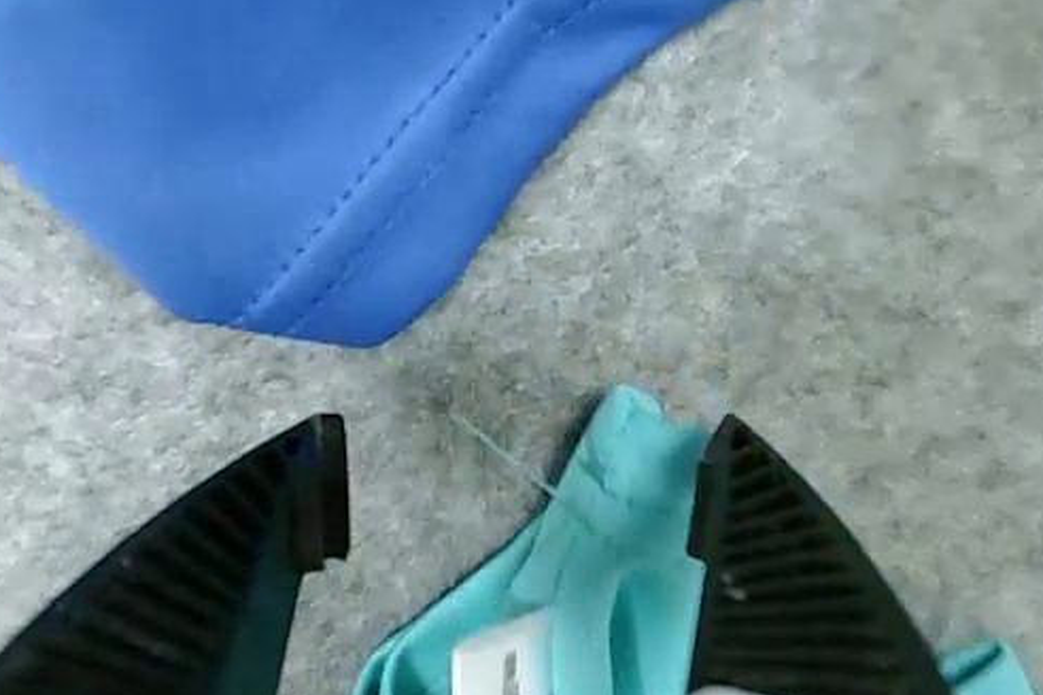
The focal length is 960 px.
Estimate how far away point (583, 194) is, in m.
0.128
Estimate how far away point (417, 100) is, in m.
0.111
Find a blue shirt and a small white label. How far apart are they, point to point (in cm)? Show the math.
Blue shirt: pixel (262, 1), depth ~ 10.0 cm
Small white label: pixel (500, 676), depth ~ 14.8 cm
Gap in the image plane ~ 9.4 cm
Depth gap = 14.8 - 10.0 = 4.8 cm
Straight-line distance = sqrt(gap in the image plane**2 + depth gap**2) = sqrt(9.4**2 + 4.8**2) = 10.6 cm
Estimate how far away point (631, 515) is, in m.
0.139
